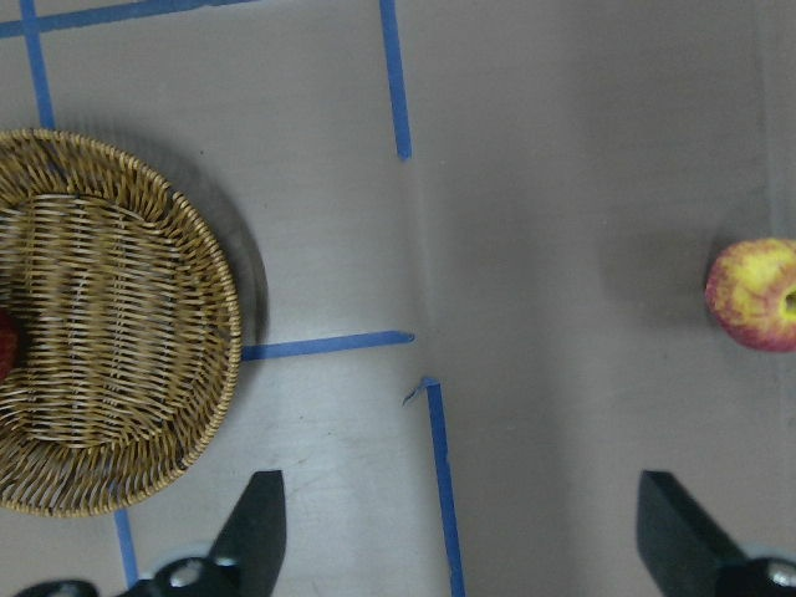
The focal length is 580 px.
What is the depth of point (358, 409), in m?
0.407
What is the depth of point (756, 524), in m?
0.409
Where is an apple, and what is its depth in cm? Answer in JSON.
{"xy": [750, 291], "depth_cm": 32.8}
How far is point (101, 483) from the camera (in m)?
0.391
